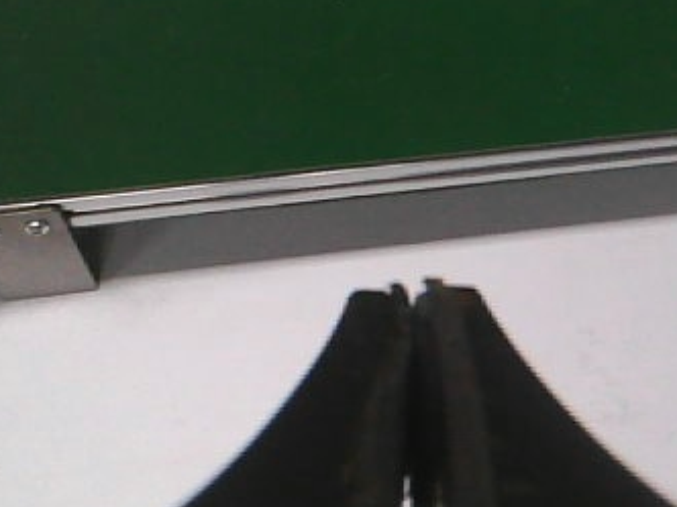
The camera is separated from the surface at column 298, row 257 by 399 mm.
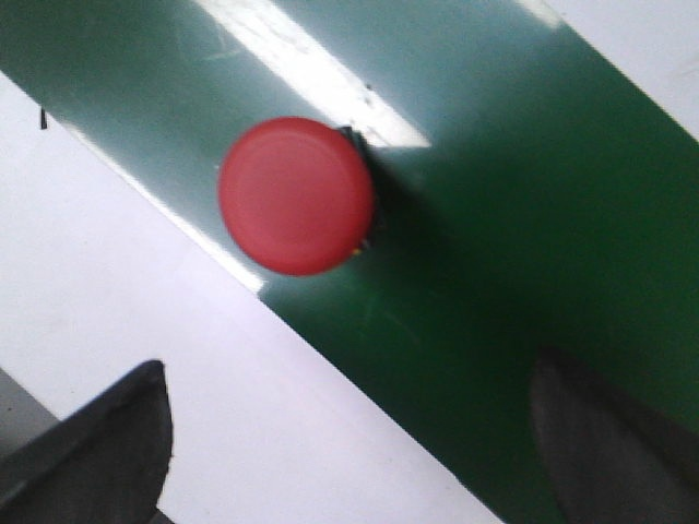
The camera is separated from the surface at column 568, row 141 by 188 mm.
